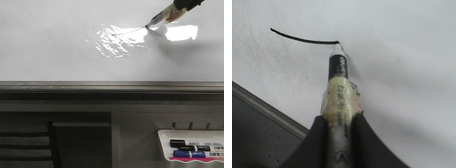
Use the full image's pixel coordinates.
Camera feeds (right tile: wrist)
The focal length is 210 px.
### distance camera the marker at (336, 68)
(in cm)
14.8 cm.

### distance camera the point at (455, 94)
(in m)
0.165 m.

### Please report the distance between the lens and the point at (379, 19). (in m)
0.162 m.

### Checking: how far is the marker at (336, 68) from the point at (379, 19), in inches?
2.1 in.

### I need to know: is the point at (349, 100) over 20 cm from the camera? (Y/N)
N.

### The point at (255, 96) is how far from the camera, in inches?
10.8 in.

